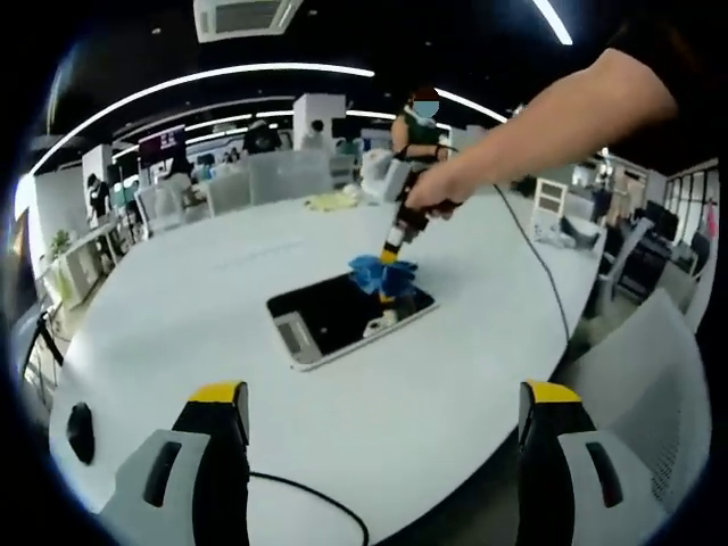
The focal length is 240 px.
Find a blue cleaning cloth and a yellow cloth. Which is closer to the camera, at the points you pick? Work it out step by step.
Blue cleaning cloth: at (393, 279), depth ≈ 40.0 cm
Yellow cloth: at (330, 201), depth ≈ 96.3 cm
Depths: 40.0 < 96.3
Answer: blue cleaning cloth
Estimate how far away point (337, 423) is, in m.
0.201
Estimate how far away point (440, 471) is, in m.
0.155
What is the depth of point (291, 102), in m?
4.340
